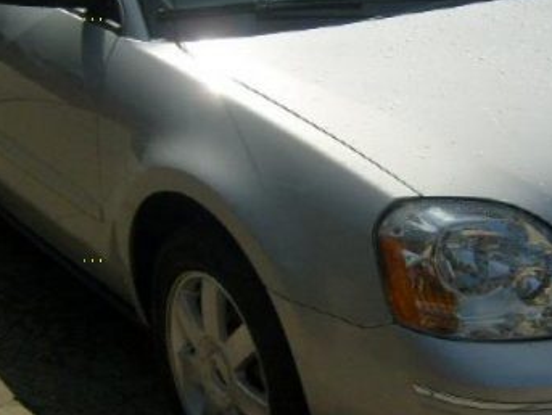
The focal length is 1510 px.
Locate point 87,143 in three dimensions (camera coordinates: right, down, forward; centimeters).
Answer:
(-50, -17, 409)

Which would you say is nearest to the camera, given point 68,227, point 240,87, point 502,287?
point 502,287

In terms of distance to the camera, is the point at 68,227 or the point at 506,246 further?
the point at 68,227

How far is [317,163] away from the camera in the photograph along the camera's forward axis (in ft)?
10.6

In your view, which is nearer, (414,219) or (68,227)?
(414,219)

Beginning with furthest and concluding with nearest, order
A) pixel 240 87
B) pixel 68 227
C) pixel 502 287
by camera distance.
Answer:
pixel 68 227 → pixel 240 87 → pixel 502 287

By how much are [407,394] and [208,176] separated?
2.47ft

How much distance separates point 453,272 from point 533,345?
0.22 m

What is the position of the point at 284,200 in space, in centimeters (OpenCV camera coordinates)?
(2, -2, 327)

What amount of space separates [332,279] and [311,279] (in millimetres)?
60

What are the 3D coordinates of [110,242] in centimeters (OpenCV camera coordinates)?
(-44, 9, 407)

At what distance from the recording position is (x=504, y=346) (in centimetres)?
298

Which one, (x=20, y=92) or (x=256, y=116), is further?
(x=20, y=92)

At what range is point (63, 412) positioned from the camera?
436cm

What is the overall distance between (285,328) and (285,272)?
13 centimetres

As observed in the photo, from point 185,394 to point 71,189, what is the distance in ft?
2.43

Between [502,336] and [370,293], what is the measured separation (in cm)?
29

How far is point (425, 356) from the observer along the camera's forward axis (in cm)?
300

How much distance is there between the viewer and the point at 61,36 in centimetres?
428

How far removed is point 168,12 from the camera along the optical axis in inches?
157

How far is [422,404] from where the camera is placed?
303 cm

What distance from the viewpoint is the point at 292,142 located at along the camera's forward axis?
332 cm

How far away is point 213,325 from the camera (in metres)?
3.63
